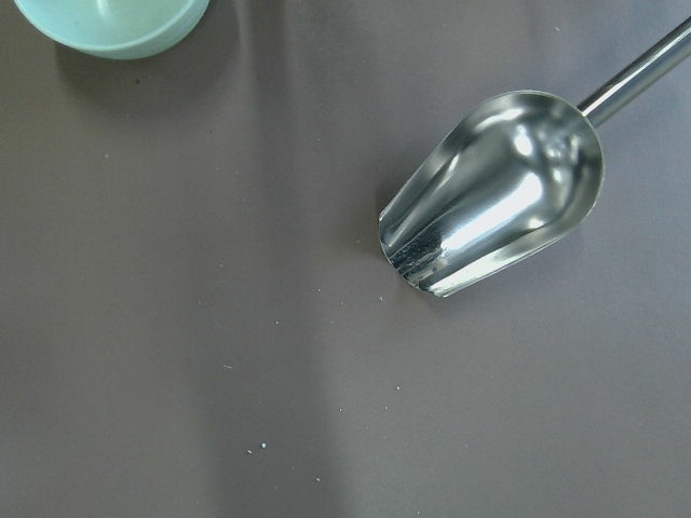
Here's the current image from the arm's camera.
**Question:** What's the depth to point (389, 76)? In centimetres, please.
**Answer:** Roughly 35.2 centimetres from the viewpoint.

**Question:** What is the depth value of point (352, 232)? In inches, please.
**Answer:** Around 13.8 inches.

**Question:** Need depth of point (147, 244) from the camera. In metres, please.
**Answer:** Point (147, 244) sits about 0.358 metres away.

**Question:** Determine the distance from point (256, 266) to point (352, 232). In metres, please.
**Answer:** 0.072 metres or so.

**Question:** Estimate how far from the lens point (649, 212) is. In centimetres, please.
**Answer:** Point (649, 212) sits about 34.2 centimetres away.

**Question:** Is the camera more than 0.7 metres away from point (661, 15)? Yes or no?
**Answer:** No.

